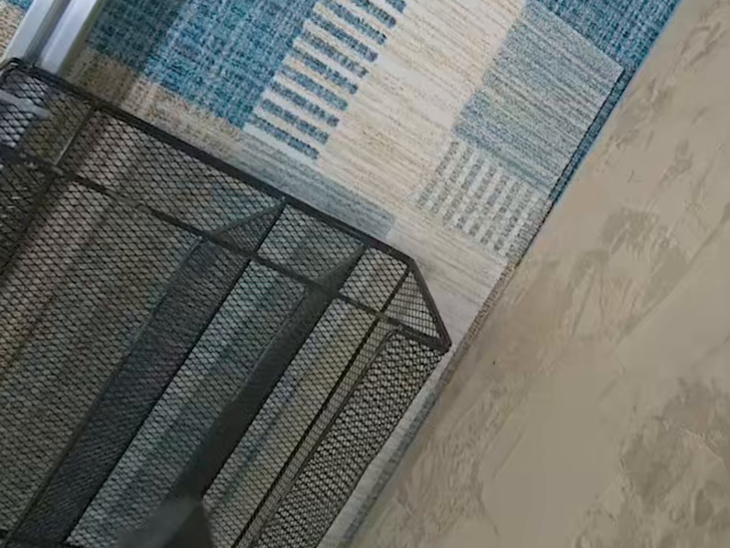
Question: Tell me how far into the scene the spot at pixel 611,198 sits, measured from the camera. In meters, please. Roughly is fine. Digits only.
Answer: 0.49

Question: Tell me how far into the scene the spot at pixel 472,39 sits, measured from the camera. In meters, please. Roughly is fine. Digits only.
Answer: 0.54

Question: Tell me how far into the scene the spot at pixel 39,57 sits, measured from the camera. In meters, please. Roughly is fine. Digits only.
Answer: 0.47

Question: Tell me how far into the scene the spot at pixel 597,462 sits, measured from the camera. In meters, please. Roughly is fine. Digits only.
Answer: 0.40

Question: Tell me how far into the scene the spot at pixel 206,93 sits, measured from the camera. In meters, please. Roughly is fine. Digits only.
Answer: 0.54

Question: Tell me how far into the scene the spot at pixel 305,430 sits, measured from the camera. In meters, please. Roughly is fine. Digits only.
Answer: 0.63

